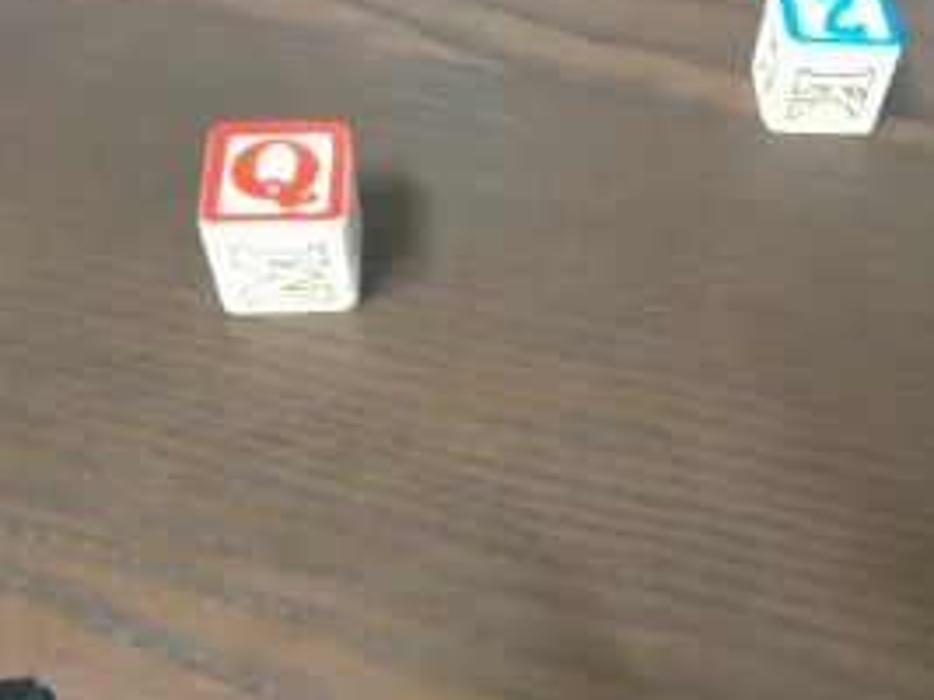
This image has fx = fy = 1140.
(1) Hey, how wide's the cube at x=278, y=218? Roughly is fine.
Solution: Approx. 3 centimetres.
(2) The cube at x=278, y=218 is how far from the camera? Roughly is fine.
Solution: Approx. 23 centimetres.
